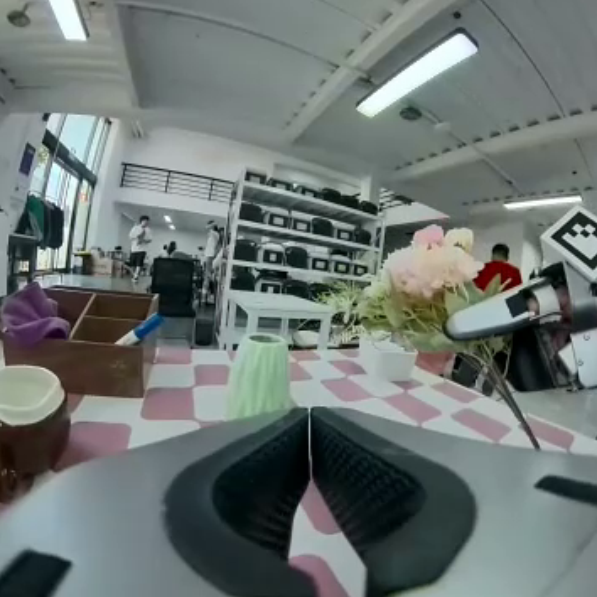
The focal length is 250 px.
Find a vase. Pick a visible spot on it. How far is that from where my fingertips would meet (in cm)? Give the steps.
Where the fingertips would meet: pixel (324, 402), depth ≈ 11.0 cm
Vase: pixel (260, 373), depth ≈ 18.8 cm
Ahead = object depth - fingertip depth = 18.8 - 11.0 = 7.8 cm
Right of the fingertips ≈ -4.4 cm
Down from the fingertips ≈ 1.4 cm
Straight-line distance = sqrt(ahead^2 + right^2 + down^2) = sqrt(7.8^2 + (-4.4)^2 + 1.4^2) = 9.1 cm
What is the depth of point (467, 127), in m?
2.38
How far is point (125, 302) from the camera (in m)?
0.36
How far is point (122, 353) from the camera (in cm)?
26.7
